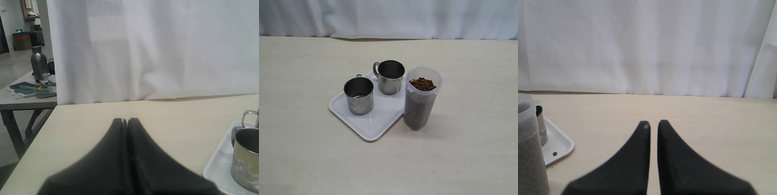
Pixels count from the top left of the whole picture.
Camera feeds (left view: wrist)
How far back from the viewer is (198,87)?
0.69 meters

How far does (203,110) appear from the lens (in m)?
0.63

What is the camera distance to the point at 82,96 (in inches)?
29.20

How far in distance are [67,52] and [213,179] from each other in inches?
22.40

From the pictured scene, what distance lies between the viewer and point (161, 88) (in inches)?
27.22

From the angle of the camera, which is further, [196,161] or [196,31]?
[196,31]

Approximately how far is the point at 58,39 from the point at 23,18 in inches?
185.38

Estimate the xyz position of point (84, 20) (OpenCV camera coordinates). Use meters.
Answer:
(-0.144, -0.224, 0.660)

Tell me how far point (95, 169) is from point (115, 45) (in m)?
0.64

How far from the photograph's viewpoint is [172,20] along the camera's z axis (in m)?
0.64

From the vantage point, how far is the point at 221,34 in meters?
0.65

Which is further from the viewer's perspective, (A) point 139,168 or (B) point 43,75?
(B) point 43,75

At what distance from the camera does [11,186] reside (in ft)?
1.30

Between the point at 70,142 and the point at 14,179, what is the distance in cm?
14.4

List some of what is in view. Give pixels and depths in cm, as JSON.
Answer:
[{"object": "mug", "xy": [247, 160], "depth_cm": 34.2}, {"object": "steel bottle", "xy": [39, 63], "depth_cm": 111.6}, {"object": "side table", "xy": [24, 99], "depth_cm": 88.3}, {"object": "tray", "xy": [220, 166], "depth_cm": 40.2}]

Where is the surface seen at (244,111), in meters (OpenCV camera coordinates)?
(0.349, 0.069, 0.605)

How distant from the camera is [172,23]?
0.64 m

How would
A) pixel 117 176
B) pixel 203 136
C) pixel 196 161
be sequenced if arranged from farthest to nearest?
1. pixel 203 136
2. pixel 196 161
3. pixel 117 176
